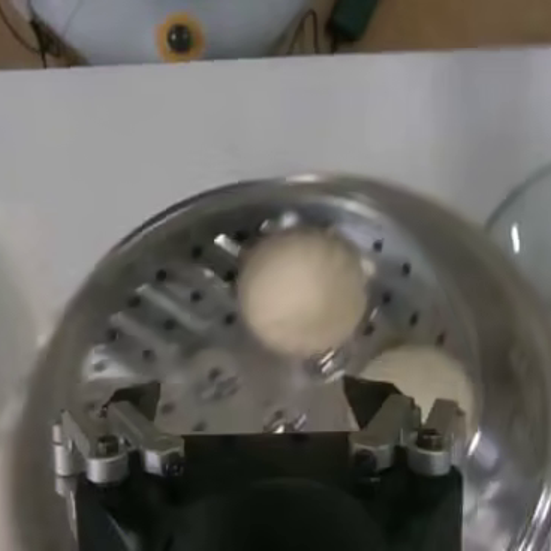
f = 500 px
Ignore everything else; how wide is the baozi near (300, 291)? Approximately 7.3 centimeters.
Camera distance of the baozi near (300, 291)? Approximately 25.9 centimeters.
